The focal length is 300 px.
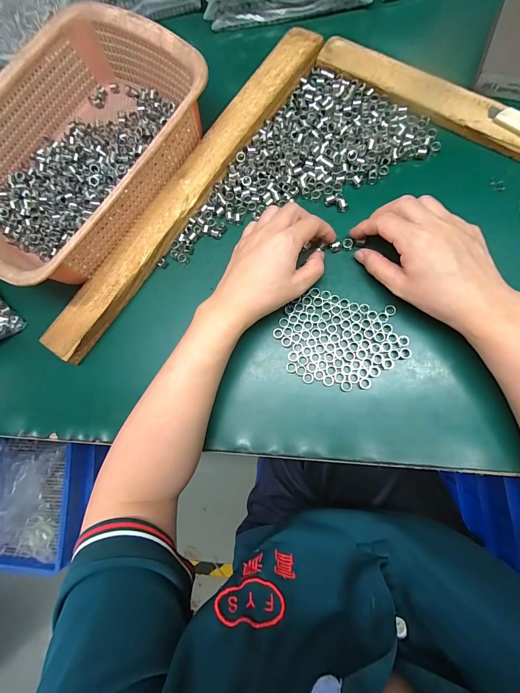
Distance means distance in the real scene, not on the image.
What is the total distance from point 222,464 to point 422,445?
908 millimetres

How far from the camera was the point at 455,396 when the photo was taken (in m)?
0.276

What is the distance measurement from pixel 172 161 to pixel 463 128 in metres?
0.303

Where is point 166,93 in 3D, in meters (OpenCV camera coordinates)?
(-0.111, -0.302, 0.357)

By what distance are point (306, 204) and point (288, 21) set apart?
0.243 meters

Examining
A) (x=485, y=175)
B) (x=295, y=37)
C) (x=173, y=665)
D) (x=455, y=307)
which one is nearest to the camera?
(x=173, y=665)

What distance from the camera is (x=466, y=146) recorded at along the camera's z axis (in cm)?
31.1

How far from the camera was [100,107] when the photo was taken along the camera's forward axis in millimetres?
383

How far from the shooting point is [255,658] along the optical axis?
17.4 centimetres

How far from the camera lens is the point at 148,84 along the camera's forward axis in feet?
1.178

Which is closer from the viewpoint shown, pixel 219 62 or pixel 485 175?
pixel 485 175

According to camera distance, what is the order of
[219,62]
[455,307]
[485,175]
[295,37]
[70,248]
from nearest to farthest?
[455,307] → [70,248] → [485,175] → [295,37] → [219,62]

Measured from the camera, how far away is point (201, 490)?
1031mm

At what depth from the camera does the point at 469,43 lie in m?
0.391

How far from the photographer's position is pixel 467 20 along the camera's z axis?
37.9 centimetres

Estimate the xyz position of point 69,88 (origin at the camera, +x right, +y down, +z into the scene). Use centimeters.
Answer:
(-23.3, -31.6, 36.7)

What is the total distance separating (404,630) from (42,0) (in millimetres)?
770

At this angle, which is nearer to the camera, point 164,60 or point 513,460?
point 513,460

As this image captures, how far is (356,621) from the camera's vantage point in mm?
190

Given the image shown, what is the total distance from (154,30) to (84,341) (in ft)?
1.067

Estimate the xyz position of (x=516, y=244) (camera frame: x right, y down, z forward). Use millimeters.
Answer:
(248, -99, 290)

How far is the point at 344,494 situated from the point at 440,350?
0.205 metres

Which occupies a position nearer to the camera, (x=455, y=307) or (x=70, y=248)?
(x=455, y=307)
